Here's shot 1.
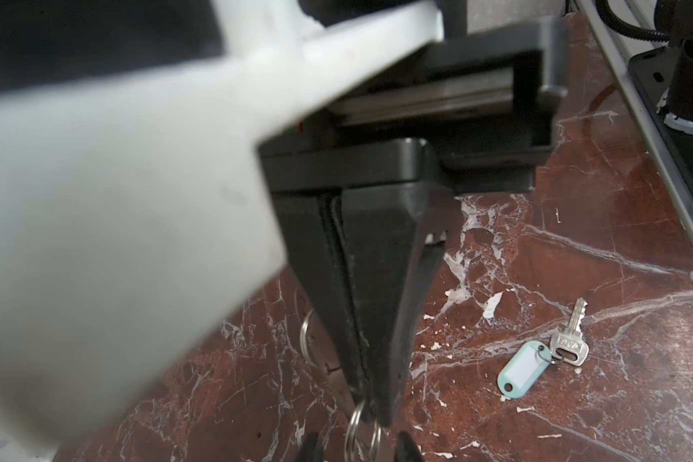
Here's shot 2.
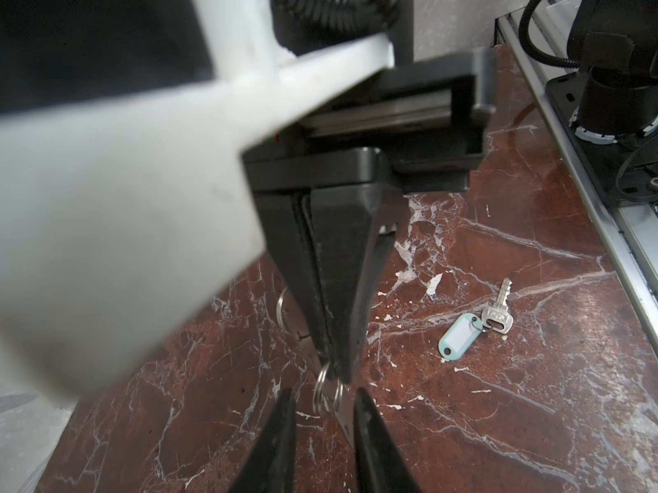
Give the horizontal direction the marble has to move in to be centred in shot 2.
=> left
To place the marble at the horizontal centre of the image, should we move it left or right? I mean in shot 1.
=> left
